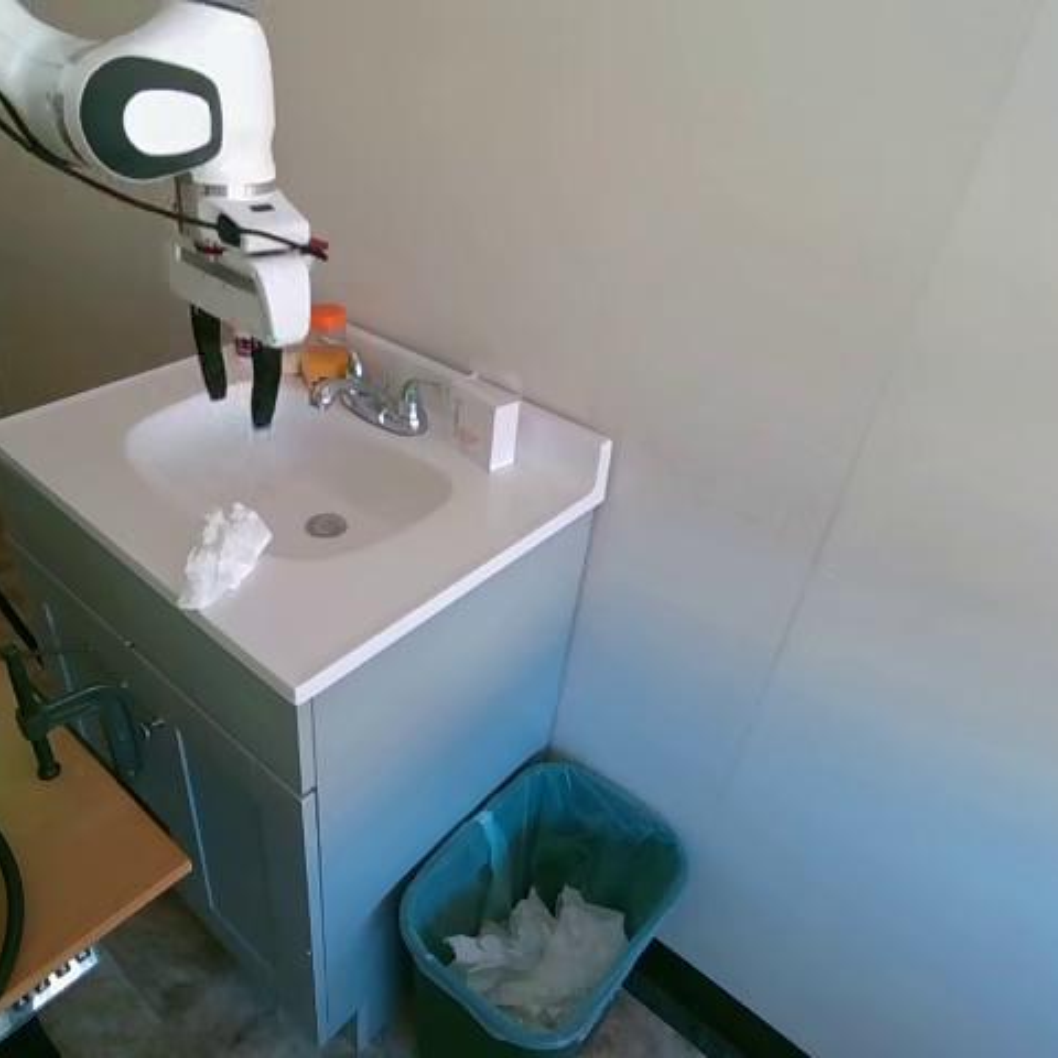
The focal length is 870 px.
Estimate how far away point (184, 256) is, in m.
0.83
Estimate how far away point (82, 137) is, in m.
0.66
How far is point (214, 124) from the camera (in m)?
0.68
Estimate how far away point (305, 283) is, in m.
0.75
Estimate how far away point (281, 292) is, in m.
0.74
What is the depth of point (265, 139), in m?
0.74
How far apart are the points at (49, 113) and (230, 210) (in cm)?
15.1
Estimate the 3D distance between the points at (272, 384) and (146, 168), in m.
0.22
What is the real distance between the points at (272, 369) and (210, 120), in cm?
21.9
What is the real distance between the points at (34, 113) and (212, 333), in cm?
24.4
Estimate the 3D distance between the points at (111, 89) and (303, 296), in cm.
21.0
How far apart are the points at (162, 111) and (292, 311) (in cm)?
18.1
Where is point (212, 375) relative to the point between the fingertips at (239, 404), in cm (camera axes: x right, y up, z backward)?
-3.0, 3.1, -1.2
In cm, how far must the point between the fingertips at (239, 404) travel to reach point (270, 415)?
4.8
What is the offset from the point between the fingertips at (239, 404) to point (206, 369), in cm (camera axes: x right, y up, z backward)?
-3.5, 3.7, -0.7
